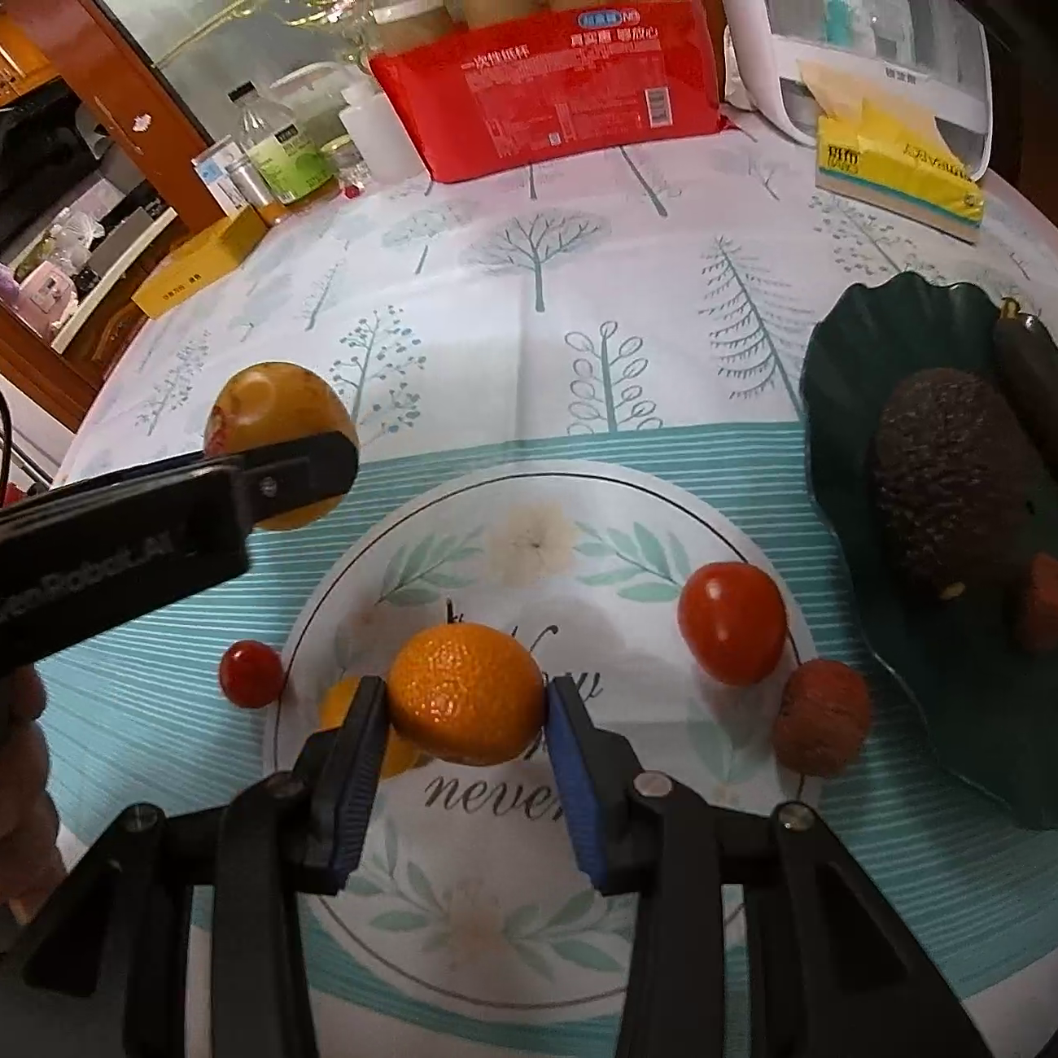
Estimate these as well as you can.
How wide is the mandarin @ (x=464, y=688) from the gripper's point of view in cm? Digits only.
3.6
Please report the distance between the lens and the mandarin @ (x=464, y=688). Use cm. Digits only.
10.6
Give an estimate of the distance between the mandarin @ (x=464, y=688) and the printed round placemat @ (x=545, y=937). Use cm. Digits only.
9.3
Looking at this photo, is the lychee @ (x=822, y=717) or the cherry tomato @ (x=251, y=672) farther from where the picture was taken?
cherry tomato
